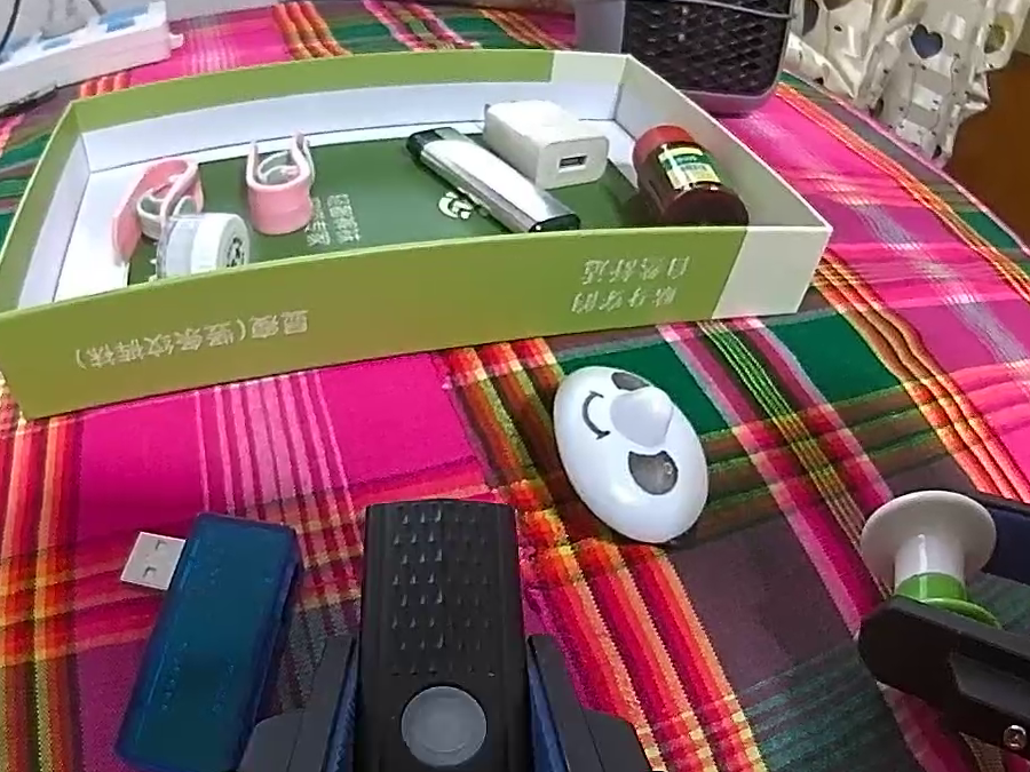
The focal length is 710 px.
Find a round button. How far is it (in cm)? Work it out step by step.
Position in the image: (440, 723)
Edge pixels: (414, 755), (473, 697)
Apparent span = sqrt((473 - 414)^2 + (755 - 697)^2) = 83 px
Actual span: about 1.3 cm
Depth = focal length * actual span / apparent span = 710 * 1.3 / 83 = 11.1 cm
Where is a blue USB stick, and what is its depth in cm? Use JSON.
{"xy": [218, 639], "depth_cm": 11.7}
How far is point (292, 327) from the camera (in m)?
0.166
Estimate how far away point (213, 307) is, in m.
0.154
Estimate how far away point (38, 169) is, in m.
0.186
